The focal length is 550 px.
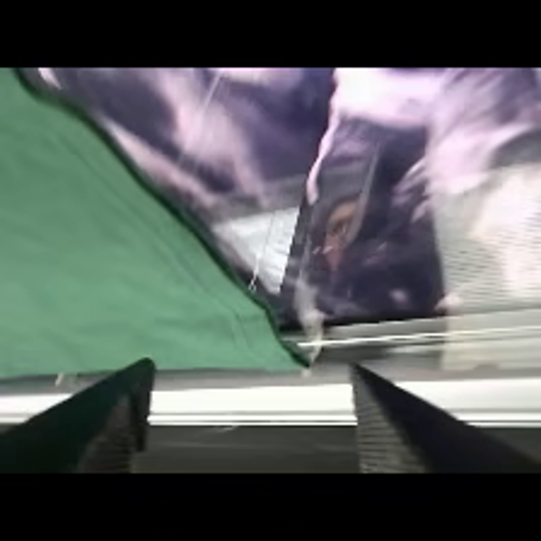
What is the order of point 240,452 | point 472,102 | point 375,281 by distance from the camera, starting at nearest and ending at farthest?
point 472,102, point 375,281, point 240,452

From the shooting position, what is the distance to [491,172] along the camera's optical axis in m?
0.177

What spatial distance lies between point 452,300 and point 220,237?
3.87 inches

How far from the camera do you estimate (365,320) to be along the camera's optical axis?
0.822 feet

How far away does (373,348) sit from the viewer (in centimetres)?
26.5

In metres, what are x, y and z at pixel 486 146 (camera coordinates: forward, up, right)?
(0.170, 0.047, 0.077)

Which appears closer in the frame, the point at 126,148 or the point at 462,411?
the point at 126,148

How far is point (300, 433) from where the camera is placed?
338mm

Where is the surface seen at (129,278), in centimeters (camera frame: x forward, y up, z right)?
(26.4, 1.0, -5.1)

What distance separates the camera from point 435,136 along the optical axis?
17.1 centimetres

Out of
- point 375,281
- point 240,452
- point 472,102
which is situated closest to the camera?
point 472,102

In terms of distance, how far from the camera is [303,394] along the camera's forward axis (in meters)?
0.306

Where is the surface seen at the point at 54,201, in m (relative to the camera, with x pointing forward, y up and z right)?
(0.231, 0.041, -0.075)

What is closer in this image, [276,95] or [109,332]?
[276,95]

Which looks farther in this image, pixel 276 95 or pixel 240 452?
pixel 240 452

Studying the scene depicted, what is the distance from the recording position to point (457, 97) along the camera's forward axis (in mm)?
161

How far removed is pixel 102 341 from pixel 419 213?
0.195m

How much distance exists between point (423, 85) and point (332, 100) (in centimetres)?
2.6

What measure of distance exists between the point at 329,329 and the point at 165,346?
0.313 feet

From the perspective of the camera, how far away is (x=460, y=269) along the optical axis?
0.213 m

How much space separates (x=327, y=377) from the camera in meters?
0.291

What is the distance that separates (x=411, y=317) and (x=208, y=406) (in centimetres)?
14.8
